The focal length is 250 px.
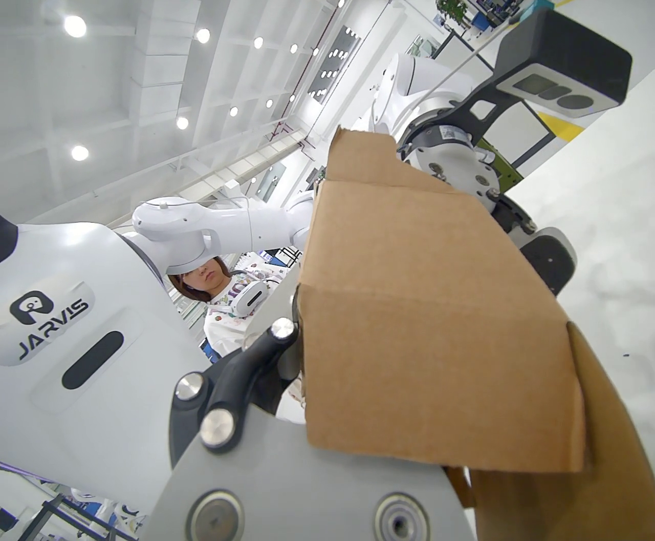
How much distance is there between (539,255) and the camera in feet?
0.523

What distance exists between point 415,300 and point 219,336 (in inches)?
37.14

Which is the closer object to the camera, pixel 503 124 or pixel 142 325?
pixel 142 325

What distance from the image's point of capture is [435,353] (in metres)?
0.063

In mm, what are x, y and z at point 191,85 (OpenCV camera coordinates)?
(-2459, -3168, 4330)

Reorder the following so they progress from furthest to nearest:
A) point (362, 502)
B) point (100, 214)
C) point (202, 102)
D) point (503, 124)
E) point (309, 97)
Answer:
point (309, 97) → point (202, 102) → point (100, 214) → point (503, 124) → point (362, 502)

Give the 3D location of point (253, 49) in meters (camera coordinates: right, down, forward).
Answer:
(-1.394, -4.059, 4.596)

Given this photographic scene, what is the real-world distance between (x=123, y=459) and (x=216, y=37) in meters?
5.556

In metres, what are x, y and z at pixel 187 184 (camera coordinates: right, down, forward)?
(-2.994, -1.576, 5.243)

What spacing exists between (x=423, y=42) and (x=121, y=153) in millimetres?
5834

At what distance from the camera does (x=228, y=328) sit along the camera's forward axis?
2.882ft

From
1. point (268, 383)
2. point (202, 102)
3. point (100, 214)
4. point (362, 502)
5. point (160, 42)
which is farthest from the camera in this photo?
point (202, 102)

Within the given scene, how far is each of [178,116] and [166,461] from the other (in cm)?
582.9

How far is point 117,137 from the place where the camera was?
386.8cm

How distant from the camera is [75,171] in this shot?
11.689 ft

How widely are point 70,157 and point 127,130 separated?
3.197 ft

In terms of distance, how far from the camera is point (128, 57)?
345.8cm

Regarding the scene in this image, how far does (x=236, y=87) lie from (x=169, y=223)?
5.814m

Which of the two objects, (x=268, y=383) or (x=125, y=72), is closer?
(x=268, y=383)

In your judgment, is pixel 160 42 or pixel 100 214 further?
pixel 100 214

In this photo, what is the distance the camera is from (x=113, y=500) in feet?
0.867

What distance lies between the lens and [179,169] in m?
5.019

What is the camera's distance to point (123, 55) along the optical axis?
336.9 centimetres
